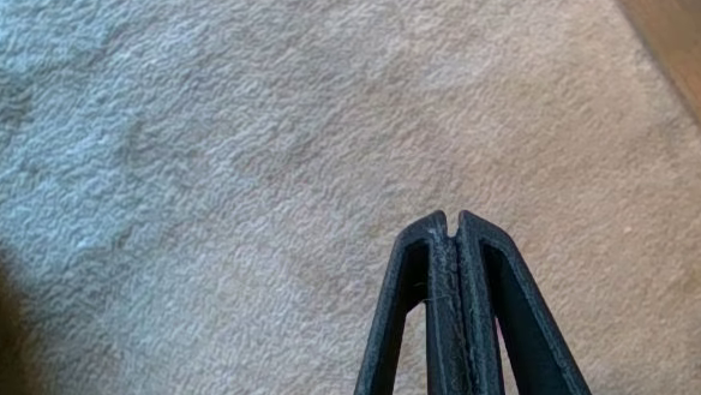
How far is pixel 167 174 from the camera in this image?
69.2cm

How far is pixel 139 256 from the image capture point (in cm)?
67.6

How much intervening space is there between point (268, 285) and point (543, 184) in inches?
9.96

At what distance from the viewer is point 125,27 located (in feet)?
2.371

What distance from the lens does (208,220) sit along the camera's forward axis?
26.84 inches

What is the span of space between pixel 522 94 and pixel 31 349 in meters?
0.477

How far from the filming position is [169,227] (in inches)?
26.82

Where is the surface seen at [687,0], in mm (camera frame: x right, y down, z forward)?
(305, -176, 716)

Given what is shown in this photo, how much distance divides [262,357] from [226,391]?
4.2 cm

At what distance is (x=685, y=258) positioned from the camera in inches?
26.02

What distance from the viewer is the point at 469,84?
702 millimetres

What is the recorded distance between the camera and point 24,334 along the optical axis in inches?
26.19

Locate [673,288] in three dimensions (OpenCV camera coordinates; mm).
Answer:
(278, 79, 656)

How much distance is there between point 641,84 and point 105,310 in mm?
507

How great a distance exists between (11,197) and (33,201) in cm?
1.9

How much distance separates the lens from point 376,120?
0.697 meters

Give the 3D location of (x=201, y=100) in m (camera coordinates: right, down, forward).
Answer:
(-0.131, -0.083, 0.706)

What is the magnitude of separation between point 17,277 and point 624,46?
568 millimetres
